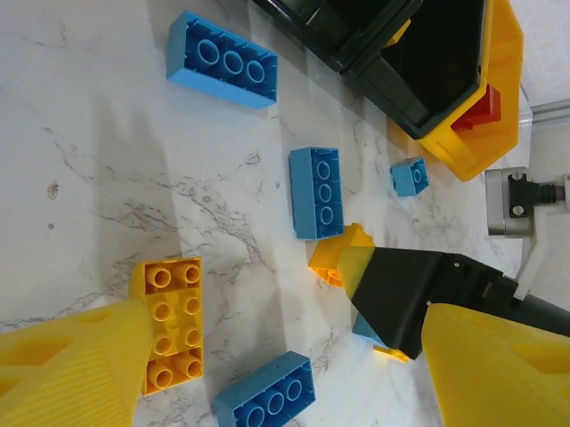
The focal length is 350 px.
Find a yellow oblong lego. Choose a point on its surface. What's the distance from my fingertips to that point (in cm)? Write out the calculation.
Where the fingertips would meet: pixel (287, 320), depth ≈ 9.5 cm
Yellow oblong lego: pixel (169, 325), depth ≈ 17.1 cm
Forward = object depth − fingertip depth = 17.1 − 9.5 = 7.6 cm
Right of the fingertips ≈ -5.7 cm
Down from the fingertips ≈ 2.6 cm
Distance = √(forward² + right² + down²) = √(7.6² + (-5.7)² + 2.6²) = 9.8 cm
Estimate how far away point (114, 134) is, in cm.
17.4
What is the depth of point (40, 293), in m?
0.152
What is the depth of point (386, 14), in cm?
22.8
